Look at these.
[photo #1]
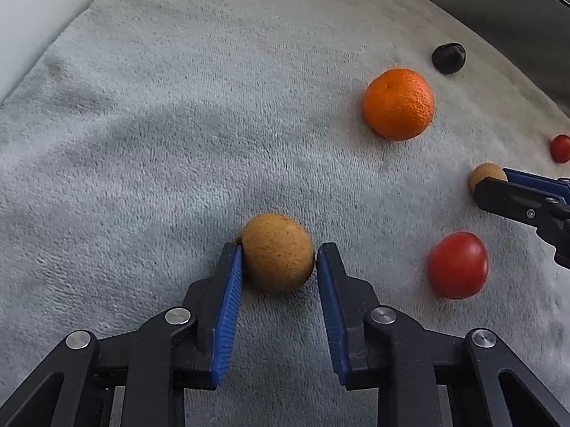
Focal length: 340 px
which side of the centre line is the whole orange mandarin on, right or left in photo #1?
right
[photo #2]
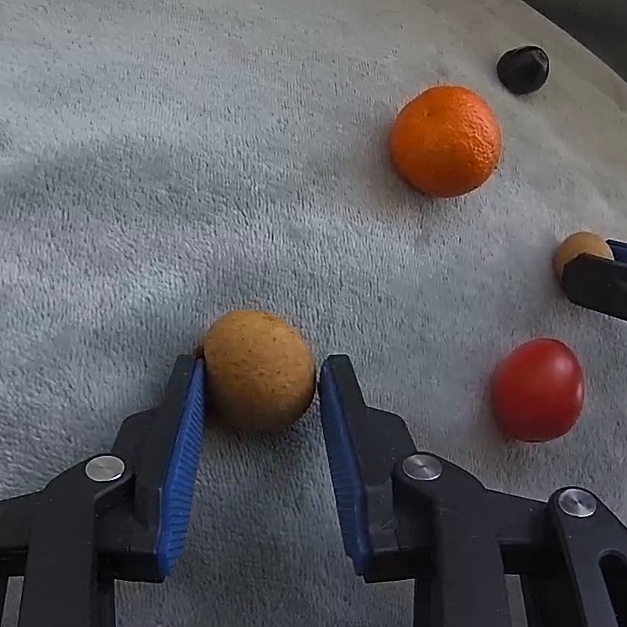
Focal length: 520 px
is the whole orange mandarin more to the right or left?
right
